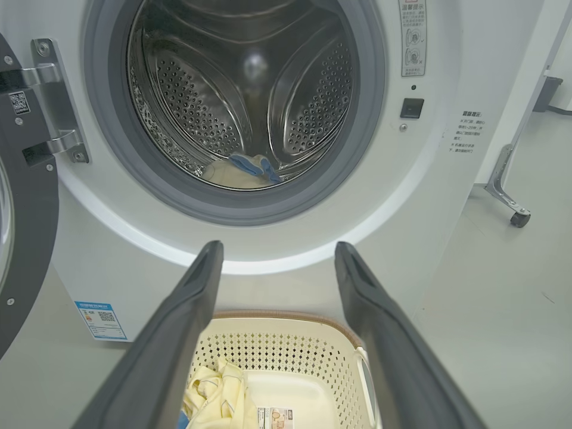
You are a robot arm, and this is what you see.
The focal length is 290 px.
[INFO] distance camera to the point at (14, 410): 45.7 centimeters
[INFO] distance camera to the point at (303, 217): 41.6 centimeters
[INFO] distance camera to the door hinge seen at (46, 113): 31.2 centimeters
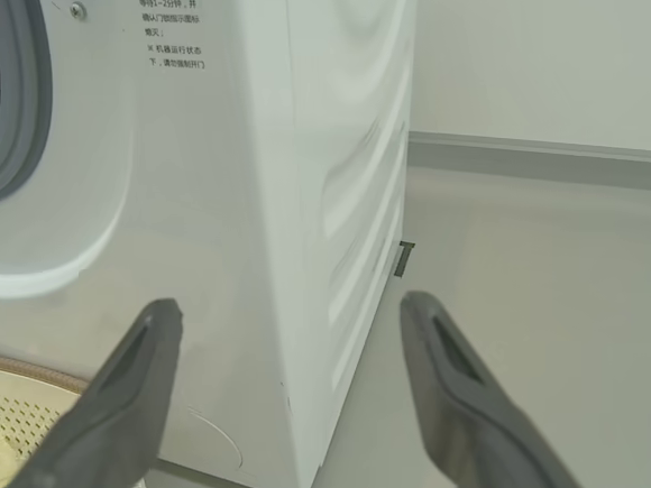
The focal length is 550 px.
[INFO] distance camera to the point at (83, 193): 36.0 centimeters
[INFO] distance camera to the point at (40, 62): 30.6 centimeters
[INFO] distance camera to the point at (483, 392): 8.4 centimeters
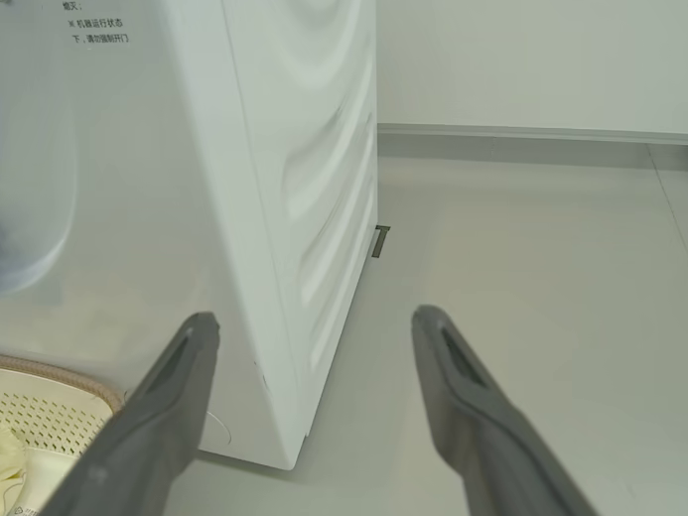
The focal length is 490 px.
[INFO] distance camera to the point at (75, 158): 26.7 centimeters
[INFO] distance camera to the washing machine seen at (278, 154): 34.0 centimeters
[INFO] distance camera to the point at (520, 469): 7.2 centimeters
